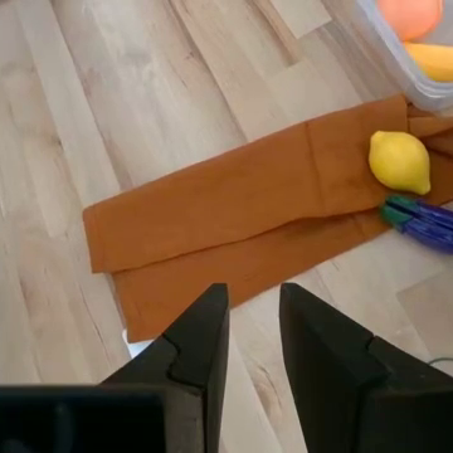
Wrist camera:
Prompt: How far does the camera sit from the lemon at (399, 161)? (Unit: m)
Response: Roughly 0.328 meters.

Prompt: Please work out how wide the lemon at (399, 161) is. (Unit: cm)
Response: Roughly 4.7 centimeters.

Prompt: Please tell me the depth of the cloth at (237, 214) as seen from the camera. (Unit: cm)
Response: Roughly 37.9 centimeters.

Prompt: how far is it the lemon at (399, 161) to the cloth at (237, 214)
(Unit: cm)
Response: Roughly 14.5 centimeters.

